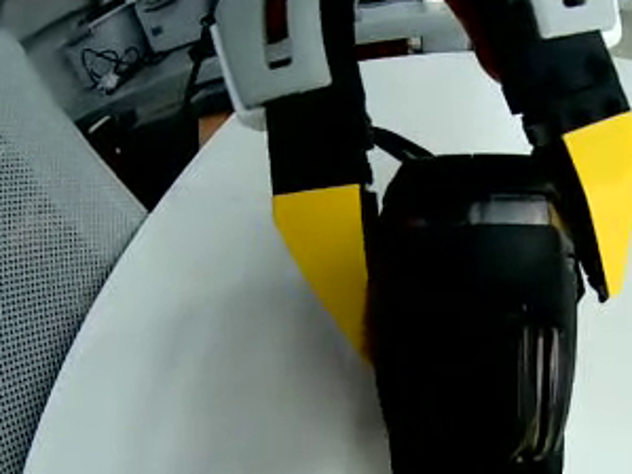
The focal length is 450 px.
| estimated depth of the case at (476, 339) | 0.08 m |
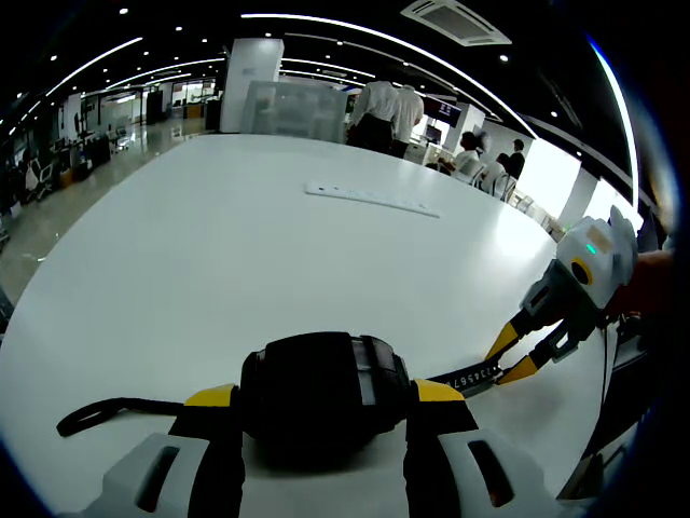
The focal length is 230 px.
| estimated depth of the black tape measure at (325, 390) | 0.07 m |
